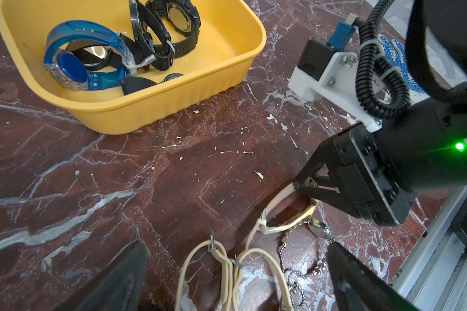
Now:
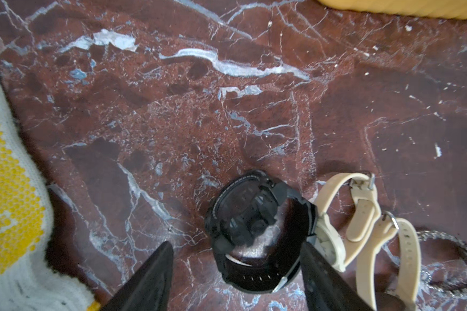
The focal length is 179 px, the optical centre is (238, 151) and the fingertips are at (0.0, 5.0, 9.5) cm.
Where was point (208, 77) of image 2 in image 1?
[23, 259]
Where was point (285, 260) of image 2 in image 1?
out of view
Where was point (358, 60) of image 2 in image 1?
[169, 153]
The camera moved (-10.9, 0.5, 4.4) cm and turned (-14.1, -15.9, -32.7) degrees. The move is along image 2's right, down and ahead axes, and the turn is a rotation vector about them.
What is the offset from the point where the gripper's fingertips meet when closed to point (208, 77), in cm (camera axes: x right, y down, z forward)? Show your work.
In image 1: (23, 259)
Lens distortion: small
Without the rotation = (23, 259) rotated by (14.1, 15.9, 32.7) degrees = (112, 107)
Parallax in x = 112 - 208 = -96 px
Pixels from centre = 112 - 238 = -126 px
Depth = (focal length * move right - pixels from centre * move ahead) / parallax = (179 * (-10.9) - (-126) * 4.4) / (-96) = (-1951.1 - (-554.4)) / (-96) = -1396.7 / (-96) = 14.5 cm
Right of the camera: about -2.4 cm
Down from the camera: about -5.6 cm
From the fingertips = (right, down, depth) - fingertips = (-2.4, -5.6, 14.5) - (0.0, 5.0, 9.5) = (-2.4, -10.6, 5.0) cm
Would closing now pinch that exact spot? no
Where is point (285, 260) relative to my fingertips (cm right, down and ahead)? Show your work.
In image 1: out of view, so can't triangulate
Depth by eye: about 13.2 cm
Right of the camera: about 3.5 cm
Down from the camera: about 7.6 cm
From the fingertips = (right, down, depth) - fingertips = (3.5, 7.6, 13.2) - (0.0, 5.0, 9.5) = (3.5, 2.6, 3.7) cm
Would closing now pinch that exact spot? no
